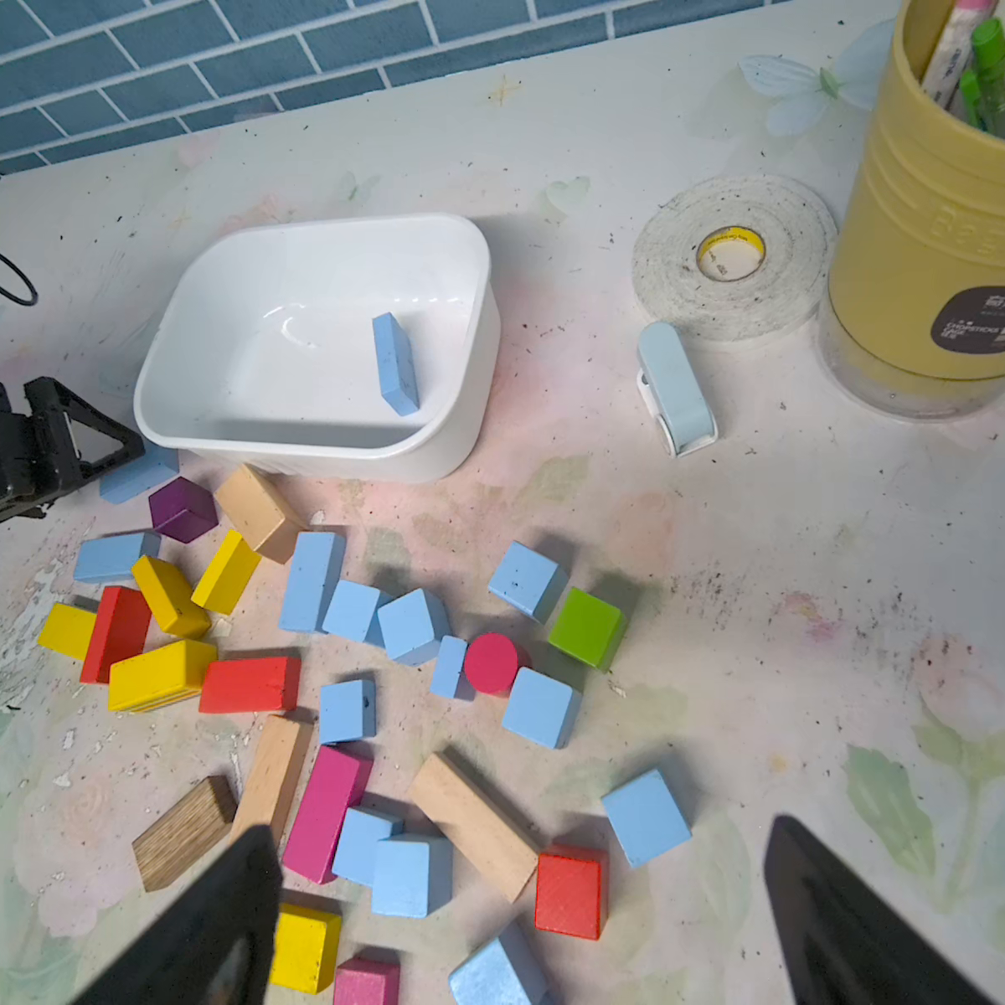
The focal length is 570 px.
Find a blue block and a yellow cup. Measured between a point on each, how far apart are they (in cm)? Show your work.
Blue block: pixel (642, 811), depth ≈ 25.7 cm
Yellow cup: pixel (994, 239), depth ≈ 20.0 cm
Difference in the image plane ≈ 24.3 cm
Depth difference = 25.7 − 20.0 = 5.7 cm
Distance = √(difference in the image plane² + depth difference²) = √(24.3² + 5.7²) = 25.0 cm
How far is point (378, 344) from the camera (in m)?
0.402
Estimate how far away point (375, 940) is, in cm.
29.8
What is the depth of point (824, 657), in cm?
28.3
